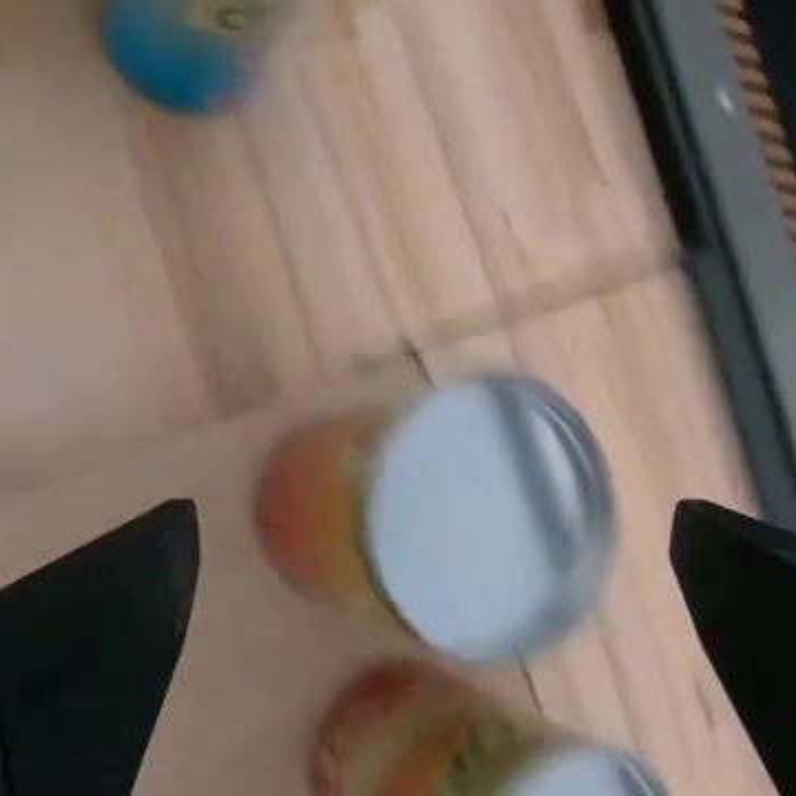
Are my fingertips within 0.16 meters of the teal can at (186, 45)? (Y/N) Answer: N
